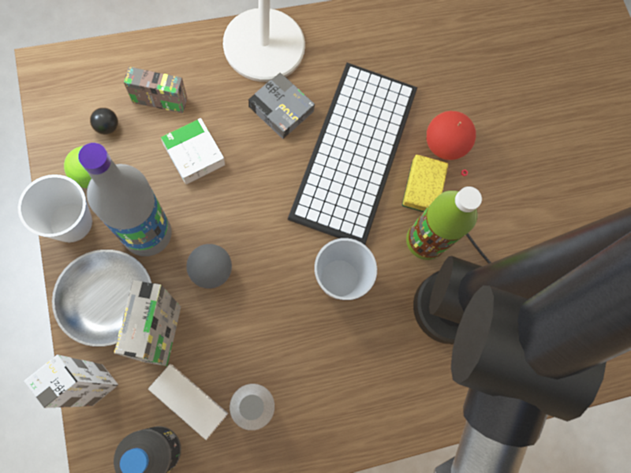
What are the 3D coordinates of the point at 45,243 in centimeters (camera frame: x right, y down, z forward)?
(-41.3, 1.0, 89.2)

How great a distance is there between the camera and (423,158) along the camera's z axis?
3.131ft

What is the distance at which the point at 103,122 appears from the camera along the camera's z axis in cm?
91.1

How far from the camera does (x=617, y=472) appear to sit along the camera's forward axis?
4.947 feet

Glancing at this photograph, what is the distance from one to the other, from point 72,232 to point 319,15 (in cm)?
56.4

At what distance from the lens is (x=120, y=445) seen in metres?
0.720

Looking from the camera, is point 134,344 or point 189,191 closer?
point 134,344

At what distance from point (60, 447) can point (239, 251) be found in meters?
0.855

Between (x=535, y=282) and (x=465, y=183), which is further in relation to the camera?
(x=465, y=183)

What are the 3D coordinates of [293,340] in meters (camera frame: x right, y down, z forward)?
(-0.034, 0.158, 0.885)

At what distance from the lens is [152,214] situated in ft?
2.533

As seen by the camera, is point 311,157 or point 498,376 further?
point 311,157

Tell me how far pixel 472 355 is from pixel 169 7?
5.297ft

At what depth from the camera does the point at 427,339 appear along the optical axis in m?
0.903

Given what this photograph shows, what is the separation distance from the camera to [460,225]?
0.782 metres

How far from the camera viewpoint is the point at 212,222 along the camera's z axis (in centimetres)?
92.3

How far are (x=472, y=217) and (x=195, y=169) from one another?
42.7cm

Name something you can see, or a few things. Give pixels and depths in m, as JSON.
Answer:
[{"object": "block", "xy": [188, 401], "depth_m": 0.821}]
